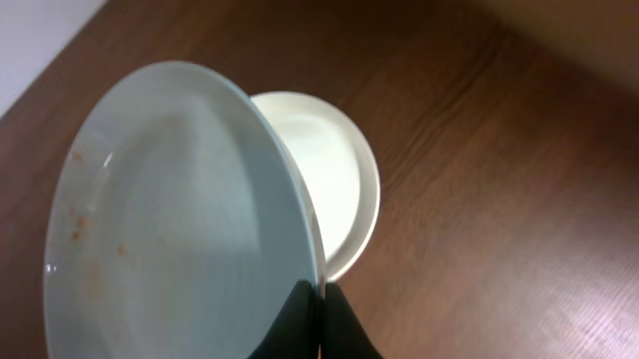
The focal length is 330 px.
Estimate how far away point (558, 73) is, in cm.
28.4
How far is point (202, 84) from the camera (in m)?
0.117
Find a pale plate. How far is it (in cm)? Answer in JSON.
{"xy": [318, 133], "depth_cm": 30.5}
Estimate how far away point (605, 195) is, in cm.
26.0
